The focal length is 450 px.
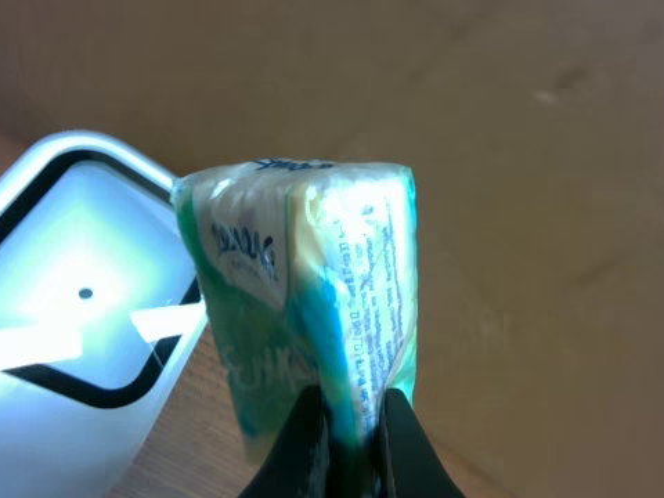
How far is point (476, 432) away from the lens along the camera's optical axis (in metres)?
0.340

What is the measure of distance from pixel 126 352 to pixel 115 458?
0.036 m

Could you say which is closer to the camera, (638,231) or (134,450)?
(134,450)

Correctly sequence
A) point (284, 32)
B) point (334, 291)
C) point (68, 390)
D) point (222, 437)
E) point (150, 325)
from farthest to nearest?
point (222, 437) > point (284, 32) > point (150, 325) > point (68, 390) > point (334, 291)

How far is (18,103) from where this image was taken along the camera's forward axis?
26.2 cm

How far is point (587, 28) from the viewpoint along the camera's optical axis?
166 millimetres

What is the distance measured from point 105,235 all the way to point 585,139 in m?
0.203

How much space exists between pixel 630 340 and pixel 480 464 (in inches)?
6.84

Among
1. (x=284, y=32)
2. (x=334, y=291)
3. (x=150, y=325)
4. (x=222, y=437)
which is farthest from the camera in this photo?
(x=222, y=437)

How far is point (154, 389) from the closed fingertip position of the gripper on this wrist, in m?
0.106

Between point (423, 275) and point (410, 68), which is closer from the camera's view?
point (410, 68)

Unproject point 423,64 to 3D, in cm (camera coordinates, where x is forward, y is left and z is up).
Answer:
(19.2, -4.0, 8.0)

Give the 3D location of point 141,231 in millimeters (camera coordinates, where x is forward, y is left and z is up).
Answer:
(182, 74, 7)

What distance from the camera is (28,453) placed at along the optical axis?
0.150m

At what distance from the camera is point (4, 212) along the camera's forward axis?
160 mm

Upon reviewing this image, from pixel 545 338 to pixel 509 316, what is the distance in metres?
0.028

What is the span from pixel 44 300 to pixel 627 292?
0.268 meters

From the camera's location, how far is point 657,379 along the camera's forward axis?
0.263 m

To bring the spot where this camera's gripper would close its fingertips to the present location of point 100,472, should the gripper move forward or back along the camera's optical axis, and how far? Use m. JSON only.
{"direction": "forward", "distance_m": 0.064}

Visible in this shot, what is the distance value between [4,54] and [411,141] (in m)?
0.218

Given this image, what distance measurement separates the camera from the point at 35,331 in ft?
0.511

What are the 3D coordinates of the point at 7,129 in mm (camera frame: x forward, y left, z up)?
(263, 181, 67)

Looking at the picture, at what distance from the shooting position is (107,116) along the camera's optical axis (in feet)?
0.827

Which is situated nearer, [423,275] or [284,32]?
[284,32]

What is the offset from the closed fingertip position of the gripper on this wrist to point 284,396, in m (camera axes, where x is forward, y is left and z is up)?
(0.003, 0.017, 0.003)

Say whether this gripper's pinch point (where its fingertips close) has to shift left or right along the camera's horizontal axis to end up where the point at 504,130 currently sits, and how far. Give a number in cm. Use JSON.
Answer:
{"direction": "right", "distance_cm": 7.1}

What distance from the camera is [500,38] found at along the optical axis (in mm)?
177
